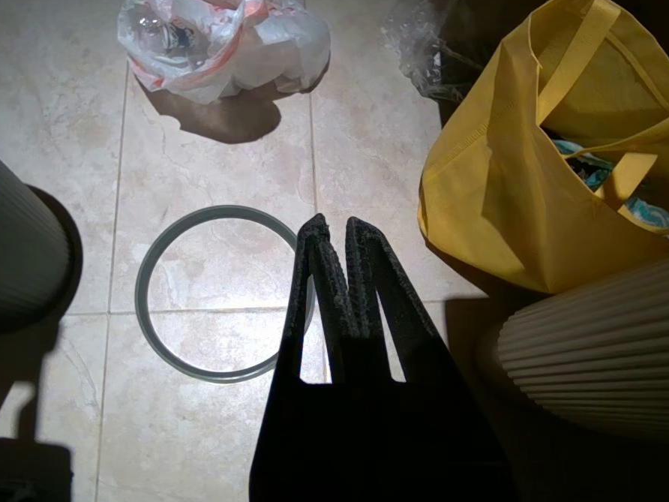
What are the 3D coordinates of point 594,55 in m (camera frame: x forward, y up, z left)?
(0.525, 0.205, -0.270)

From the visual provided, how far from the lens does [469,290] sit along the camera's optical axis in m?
0.908

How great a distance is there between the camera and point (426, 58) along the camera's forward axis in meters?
0.989

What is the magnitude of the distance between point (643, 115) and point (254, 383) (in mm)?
605

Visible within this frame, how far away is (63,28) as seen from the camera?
947 millimetres

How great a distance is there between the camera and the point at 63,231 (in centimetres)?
78.1

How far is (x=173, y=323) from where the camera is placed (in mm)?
760

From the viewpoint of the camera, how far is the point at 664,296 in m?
0.440

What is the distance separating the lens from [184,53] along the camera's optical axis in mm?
806

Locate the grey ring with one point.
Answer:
(154,311)

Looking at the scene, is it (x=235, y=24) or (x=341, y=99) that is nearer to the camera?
(x=235, y=24)

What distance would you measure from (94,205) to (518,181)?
68.0 centimetres

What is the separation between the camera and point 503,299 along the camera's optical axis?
92.2 cm

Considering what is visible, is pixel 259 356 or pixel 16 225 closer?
pixel 16 225

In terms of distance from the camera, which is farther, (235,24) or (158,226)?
(158,226)

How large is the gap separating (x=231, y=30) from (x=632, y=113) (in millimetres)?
472

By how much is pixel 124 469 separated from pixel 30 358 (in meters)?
0.223

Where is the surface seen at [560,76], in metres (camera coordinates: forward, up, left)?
(0.553, 0.192, -0.247)
